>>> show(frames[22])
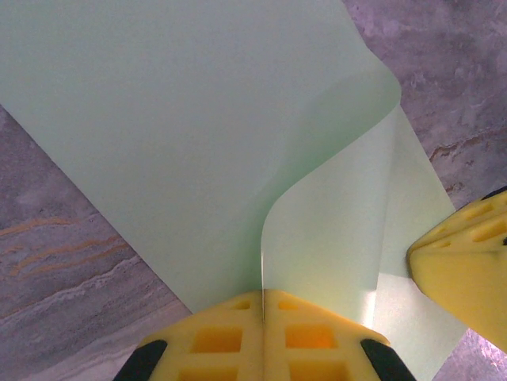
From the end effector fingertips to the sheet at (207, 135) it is 53 mm.
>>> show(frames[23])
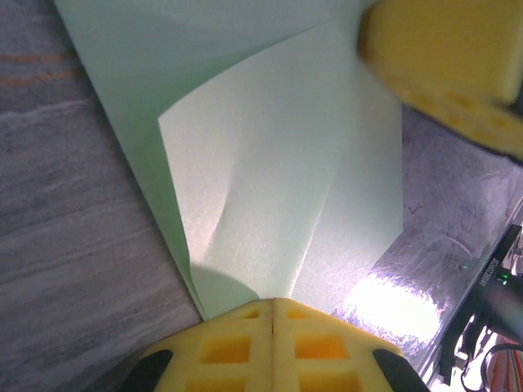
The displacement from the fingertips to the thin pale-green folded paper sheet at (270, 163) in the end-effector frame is 0 mm left, 45 mm up and 7 mm forward.
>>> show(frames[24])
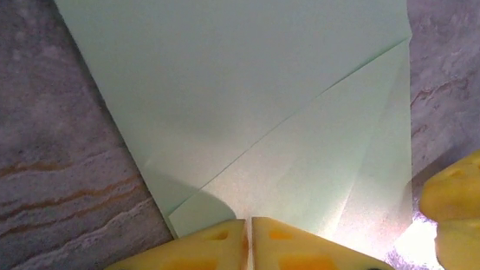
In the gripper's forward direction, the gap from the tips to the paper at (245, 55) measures 7 mm.
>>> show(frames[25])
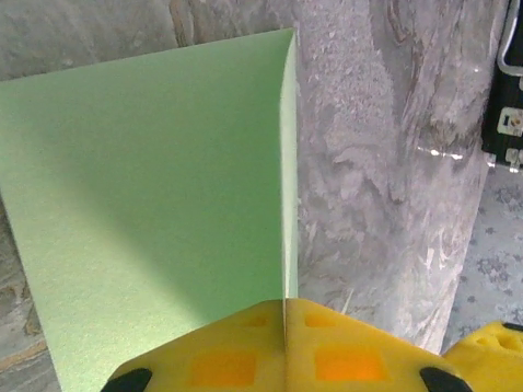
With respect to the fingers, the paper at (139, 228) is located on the left.
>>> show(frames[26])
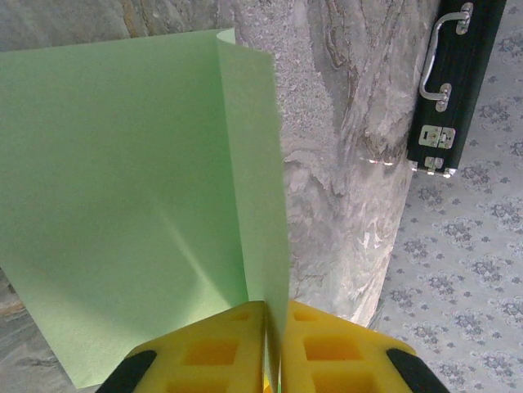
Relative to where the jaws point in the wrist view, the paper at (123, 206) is 24 mm up.
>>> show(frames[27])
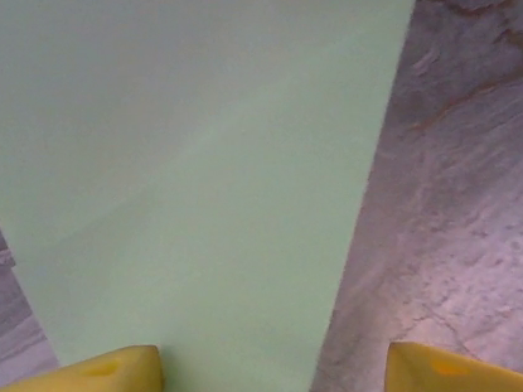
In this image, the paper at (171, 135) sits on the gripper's left.
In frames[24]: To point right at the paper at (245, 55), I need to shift 0 mm left and 49 mm up.
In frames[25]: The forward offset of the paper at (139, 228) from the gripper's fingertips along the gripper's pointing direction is 21 mm.
